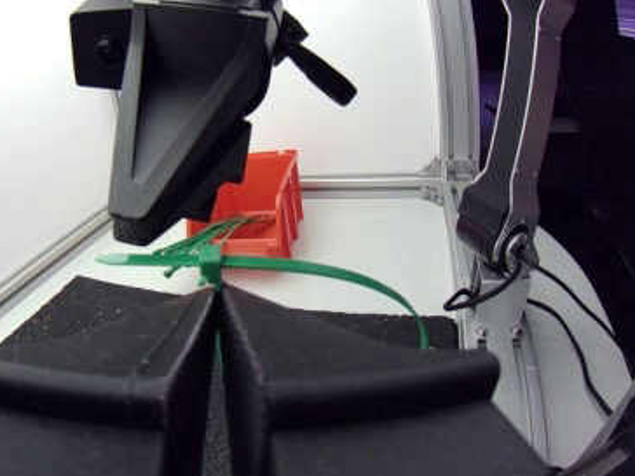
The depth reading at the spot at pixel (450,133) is 690mm.
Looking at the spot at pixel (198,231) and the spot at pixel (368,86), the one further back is the spot at pixel (368,86).
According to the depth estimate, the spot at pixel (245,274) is 591mm from the camera.
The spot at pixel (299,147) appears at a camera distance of 807mm.
